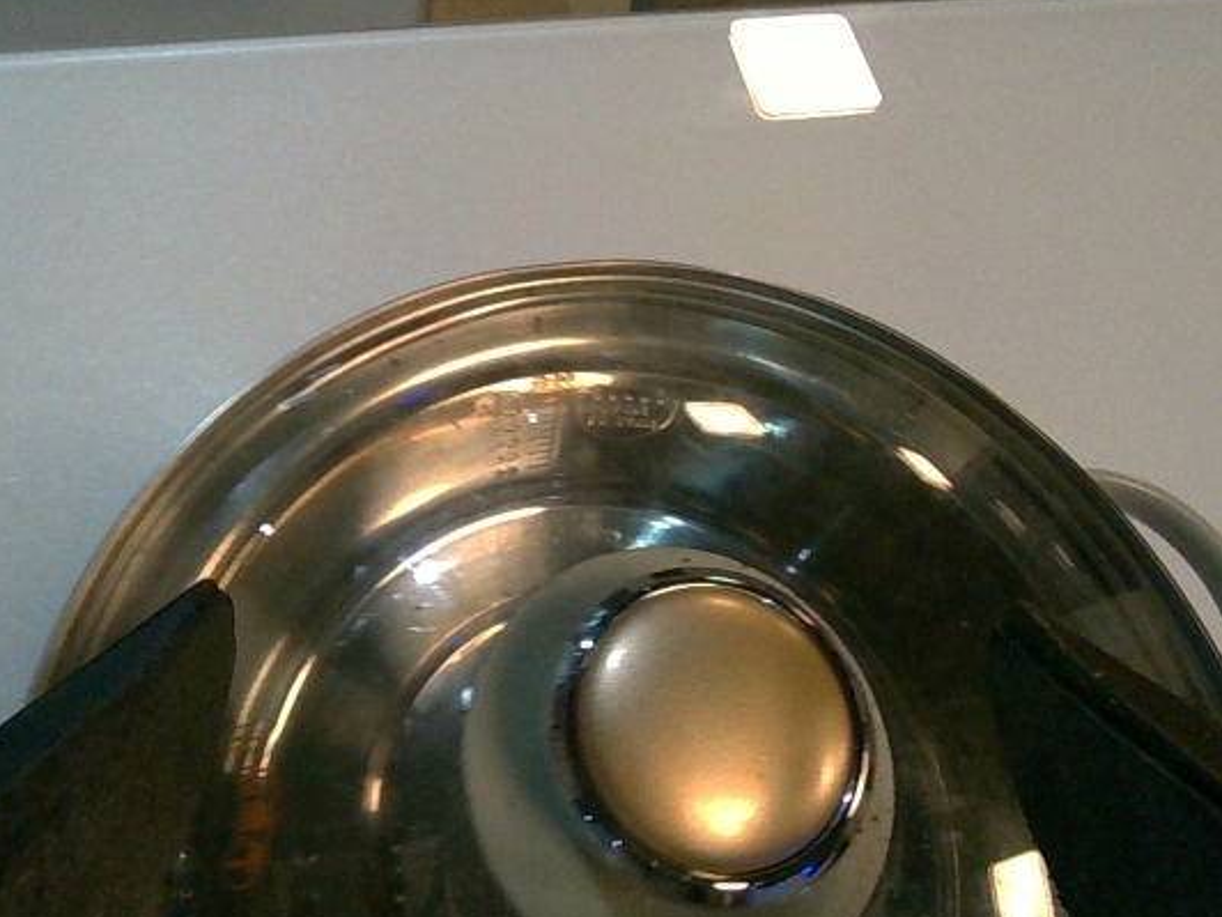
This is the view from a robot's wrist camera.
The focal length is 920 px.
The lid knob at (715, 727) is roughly 39 millimetres across.
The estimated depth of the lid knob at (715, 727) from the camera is 126 millimetres.
